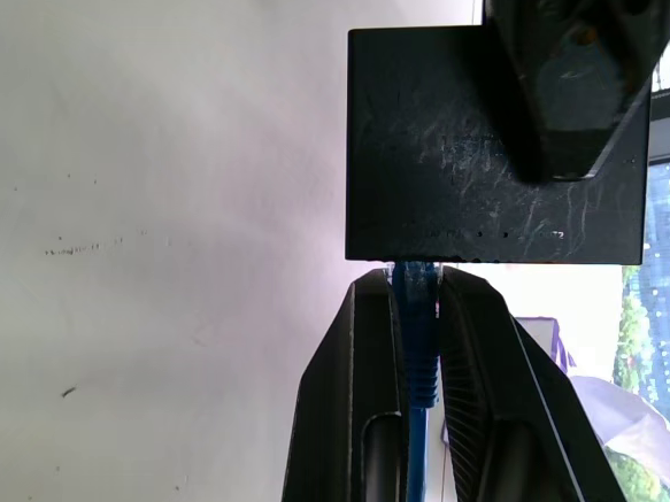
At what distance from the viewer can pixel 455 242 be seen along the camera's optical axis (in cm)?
8.3

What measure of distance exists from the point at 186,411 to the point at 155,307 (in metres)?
0.03

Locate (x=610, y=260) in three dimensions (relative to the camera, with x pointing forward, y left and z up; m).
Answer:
(0.082, -0.050, -0.002)

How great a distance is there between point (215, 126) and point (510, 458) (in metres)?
0.13

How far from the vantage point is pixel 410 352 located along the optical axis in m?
0.09

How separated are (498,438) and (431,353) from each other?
1.32 inches

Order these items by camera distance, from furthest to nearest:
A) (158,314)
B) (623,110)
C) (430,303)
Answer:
(158,314)
(430,303)
(623,110)

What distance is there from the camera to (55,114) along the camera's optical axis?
0.11 metres

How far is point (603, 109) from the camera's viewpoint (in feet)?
0.23

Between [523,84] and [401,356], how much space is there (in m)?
0.05

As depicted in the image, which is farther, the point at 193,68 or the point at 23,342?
the point at 193,68

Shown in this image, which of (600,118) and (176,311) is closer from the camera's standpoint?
(600,118)

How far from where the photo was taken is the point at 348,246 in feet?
0.29

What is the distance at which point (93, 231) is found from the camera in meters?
0.12

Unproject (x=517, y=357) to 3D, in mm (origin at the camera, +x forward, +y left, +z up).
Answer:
(68, -28, -16)

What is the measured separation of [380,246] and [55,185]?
8.2cm

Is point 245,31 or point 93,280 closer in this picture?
point 93,280

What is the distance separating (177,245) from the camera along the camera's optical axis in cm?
13.7

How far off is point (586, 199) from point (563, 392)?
0.04 m

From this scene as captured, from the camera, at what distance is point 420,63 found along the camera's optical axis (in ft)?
0.27

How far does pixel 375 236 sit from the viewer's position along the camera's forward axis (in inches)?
3.39

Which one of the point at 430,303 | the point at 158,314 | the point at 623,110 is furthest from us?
the point at 158,314

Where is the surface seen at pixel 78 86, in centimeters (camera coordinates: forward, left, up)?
(11.6, 6.6, 4.2)
